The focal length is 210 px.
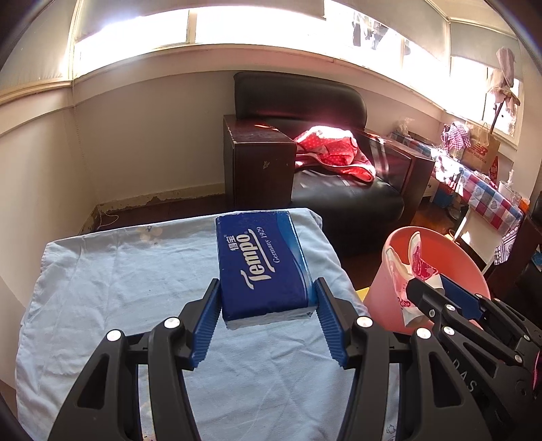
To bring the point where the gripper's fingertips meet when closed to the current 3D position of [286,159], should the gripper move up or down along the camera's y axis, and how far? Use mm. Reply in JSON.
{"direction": "up", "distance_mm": 236}

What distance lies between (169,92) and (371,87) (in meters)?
1.32

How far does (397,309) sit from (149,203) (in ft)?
4.72

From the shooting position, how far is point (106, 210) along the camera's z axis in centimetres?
113.1

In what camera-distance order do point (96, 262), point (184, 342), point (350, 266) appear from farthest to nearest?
point (350, 266), point (96, 262), point (184, 342)

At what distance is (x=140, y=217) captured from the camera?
1134mm

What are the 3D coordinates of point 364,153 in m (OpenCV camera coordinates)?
(0.517, -0.416, 0.996)

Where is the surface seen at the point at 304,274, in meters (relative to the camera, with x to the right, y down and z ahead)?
(0.020, 0.025, 0.116)

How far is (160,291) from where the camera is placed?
9.06 inches

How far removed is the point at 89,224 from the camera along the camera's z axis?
3.195ft

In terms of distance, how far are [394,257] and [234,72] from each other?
118.5cm

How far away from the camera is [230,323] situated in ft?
0.33

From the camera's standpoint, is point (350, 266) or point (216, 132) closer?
point (350, 266)

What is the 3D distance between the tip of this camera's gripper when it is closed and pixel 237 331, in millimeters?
109

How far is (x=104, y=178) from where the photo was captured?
3.323 feet

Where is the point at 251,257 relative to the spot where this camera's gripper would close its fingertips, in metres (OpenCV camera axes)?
(-0.010, -0.019, -0.012)

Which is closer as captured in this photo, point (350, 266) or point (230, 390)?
point (230, 390)

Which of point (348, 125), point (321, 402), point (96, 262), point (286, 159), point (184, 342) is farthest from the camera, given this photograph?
point (348, 125)

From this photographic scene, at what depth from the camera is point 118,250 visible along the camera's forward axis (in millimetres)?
271

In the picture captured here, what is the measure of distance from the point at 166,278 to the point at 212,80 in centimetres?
109.9

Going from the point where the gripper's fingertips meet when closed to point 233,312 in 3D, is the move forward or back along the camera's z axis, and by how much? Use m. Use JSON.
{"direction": "back", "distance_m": 0.032}

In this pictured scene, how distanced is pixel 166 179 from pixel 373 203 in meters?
1.18

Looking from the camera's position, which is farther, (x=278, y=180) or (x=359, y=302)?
(x=278, y=180)

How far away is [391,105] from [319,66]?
0.75 meters

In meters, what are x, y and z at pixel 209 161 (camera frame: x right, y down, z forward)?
(-0.373, -0.425, 1.226)

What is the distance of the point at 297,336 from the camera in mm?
200

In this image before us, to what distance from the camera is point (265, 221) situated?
0.14 metres
